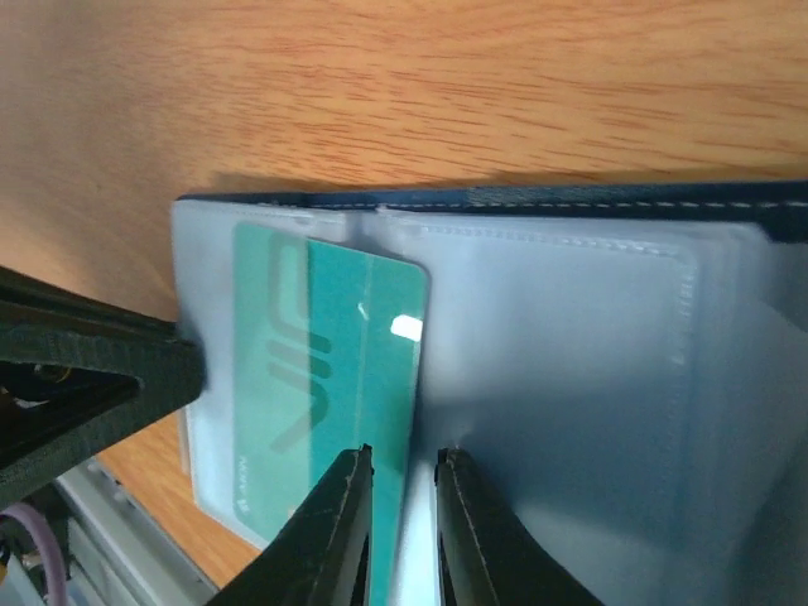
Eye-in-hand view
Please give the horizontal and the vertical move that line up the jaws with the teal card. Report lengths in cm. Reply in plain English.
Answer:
Translate 1.6 cm to the left and 2.2 cm up.
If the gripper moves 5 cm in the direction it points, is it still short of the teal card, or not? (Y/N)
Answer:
N
